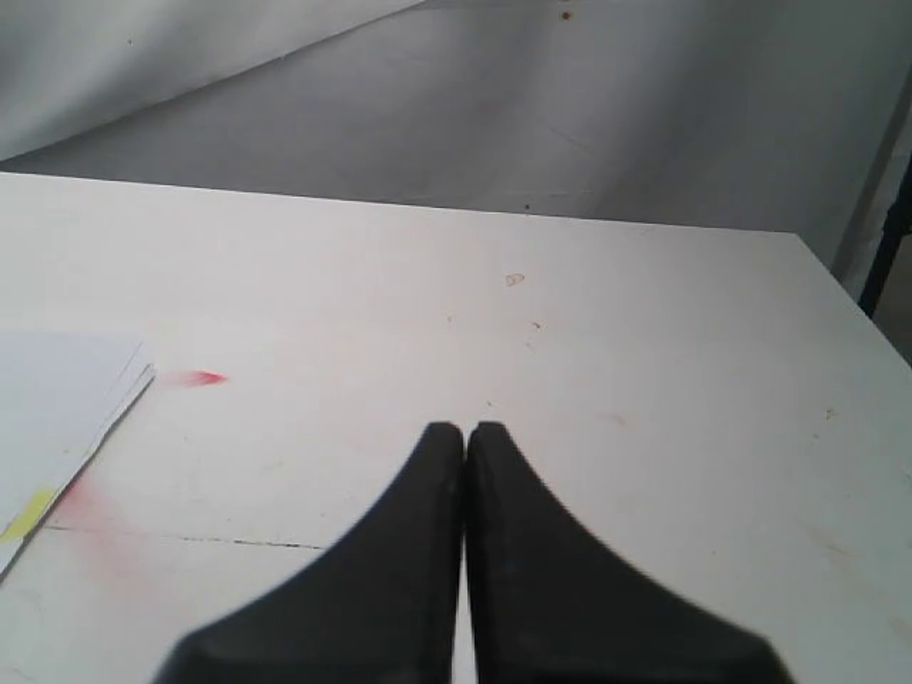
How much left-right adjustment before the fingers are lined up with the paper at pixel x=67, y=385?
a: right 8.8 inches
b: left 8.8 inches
b
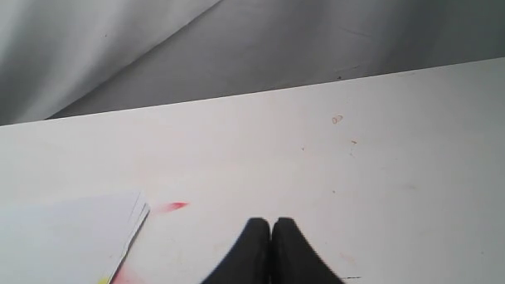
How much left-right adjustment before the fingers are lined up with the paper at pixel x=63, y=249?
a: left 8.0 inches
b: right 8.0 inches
a
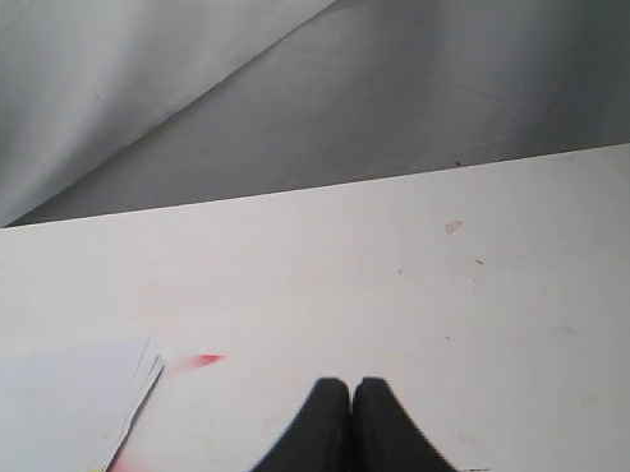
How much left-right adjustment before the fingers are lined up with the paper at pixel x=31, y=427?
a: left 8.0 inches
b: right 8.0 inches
a
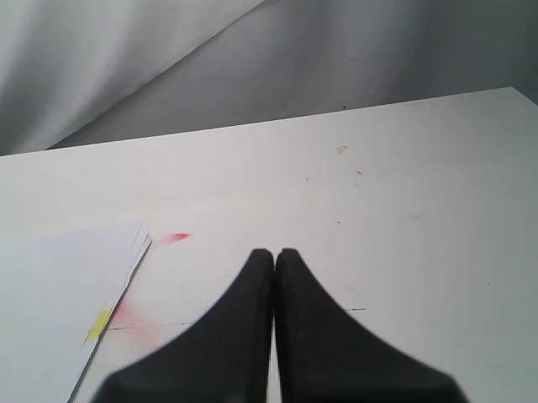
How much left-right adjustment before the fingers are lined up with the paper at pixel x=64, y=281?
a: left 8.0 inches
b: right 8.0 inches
a
